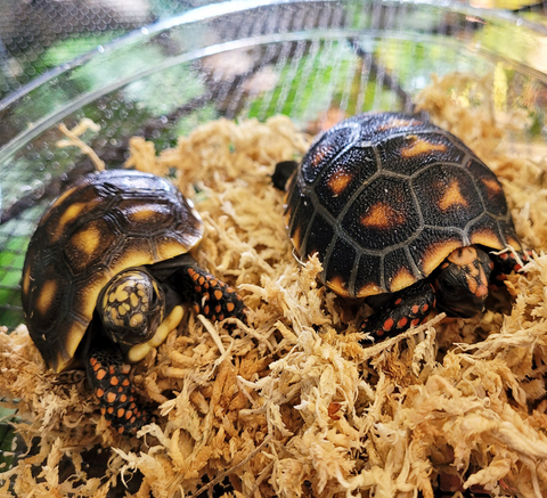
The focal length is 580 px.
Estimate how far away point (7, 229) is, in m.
0.189
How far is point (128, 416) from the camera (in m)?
0.151
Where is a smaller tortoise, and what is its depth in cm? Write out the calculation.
Pixel: (115, 282)
Edge pixels: (106, 418), (136, 172)
Apparent size = sqrt((136 - 106)^2 + (418 - 172)^2) = 248 px
Physical size: about 6.8 cm
Depth = focal length * physical size / apparent size = 580 * 6.8 / 248 = 15.9 cm
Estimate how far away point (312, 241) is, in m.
0.163
